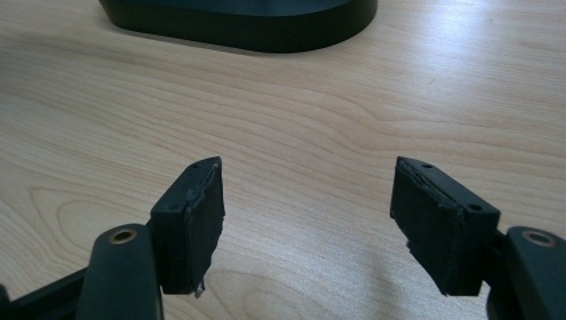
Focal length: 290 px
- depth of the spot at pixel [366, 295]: 0.117 m
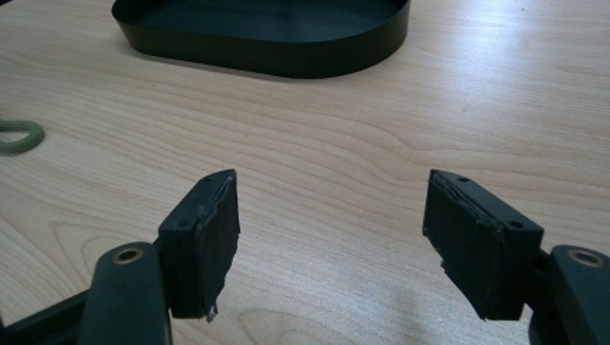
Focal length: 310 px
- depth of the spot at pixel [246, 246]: 0.155 m
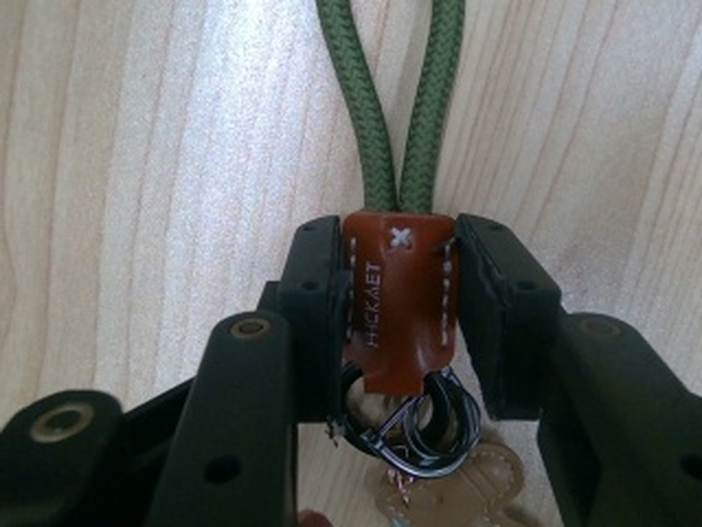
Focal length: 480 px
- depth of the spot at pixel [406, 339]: 0.091 m
